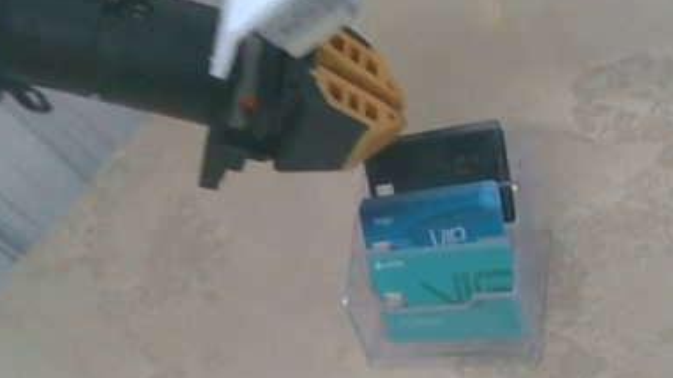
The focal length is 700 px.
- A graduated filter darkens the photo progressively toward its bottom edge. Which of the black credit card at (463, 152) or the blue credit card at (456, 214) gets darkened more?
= the blue credit card
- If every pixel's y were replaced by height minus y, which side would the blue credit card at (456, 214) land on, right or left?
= right
